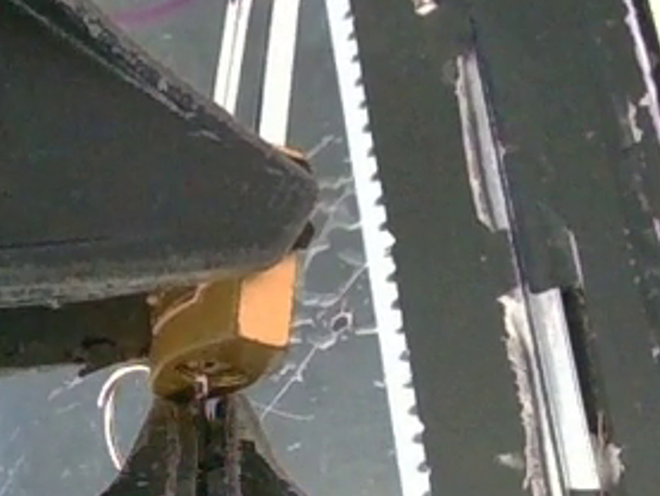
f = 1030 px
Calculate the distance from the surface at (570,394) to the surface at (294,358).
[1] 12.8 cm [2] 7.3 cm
1
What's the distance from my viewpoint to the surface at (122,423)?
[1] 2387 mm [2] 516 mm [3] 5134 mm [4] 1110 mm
2
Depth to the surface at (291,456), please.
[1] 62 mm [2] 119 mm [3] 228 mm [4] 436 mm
4
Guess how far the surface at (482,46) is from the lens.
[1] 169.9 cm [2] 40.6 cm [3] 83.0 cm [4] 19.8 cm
2
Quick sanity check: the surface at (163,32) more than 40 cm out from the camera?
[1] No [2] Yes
2
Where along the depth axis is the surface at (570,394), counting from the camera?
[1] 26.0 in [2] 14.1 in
2
